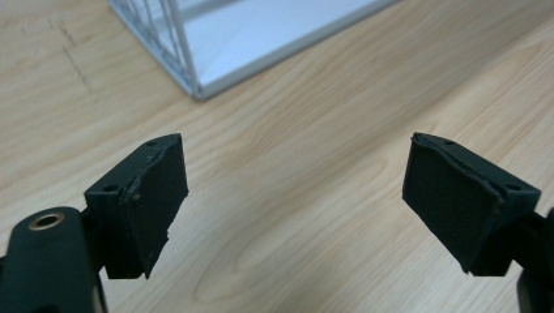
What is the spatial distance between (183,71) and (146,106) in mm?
35

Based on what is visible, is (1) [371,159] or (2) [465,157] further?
(1) [371,159]

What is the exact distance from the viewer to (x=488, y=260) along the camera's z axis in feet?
0.237

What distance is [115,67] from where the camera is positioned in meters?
0.217

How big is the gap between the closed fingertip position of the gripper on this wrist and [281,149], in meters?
0.068

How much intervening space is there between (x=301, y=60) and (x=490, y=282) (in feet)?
0.597

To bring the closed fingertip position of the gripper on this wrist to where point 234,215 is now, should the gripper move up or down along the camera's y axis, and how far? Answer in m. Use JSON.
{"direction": "down", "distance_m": 0.036}

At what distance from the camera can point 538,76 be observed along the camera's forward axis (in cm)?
21.6

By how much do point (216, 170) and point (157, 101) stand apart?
7.4 centimetres

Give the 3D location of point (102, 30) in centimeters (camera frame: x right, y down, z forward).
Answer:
(-15.1, -10.9, 24.4)

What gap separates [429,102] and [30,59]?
30.5cm

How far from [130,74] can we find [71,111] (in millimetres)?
47

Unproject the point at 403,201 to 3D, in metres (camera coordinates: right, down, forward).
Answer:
(0.069, 0.025, 0.156)

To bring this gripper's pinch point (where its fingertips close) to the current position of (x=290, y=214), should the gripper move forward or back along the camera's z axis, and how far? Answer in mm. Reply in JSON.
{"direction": "forward", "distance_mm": 44}

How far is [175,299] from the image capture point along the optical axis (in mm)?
129

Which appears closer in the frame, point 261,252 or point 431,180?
point 431,180

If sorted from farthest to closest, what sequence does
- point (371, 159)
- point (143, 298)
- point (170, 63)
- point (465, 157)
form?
point (170, 63) → point (371, 159) → point (143, 298) → point (465, 157)

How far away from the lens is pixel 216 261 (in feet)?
0.454

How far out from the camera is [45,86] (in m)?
0.205

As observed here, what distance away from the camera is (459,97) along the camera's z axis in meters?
0.202

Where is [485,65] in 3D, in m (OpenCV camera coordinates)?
(0.164, -0.072, 0.222)

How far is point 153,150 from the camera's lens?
0.288ft

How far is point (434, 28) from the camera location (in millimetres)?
248

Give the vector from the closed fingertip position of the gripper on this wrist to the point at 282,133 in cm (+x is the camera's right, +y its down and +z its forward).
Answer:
(-0.1, -1.0, 7.4)

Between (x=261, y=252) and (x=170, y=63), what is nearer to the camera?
(x=261, y=252)

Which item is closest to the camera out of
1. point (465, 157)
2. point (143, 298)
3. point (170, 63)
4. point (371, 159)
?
point (465, 157)

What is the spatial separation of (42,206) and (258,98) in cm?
14.1
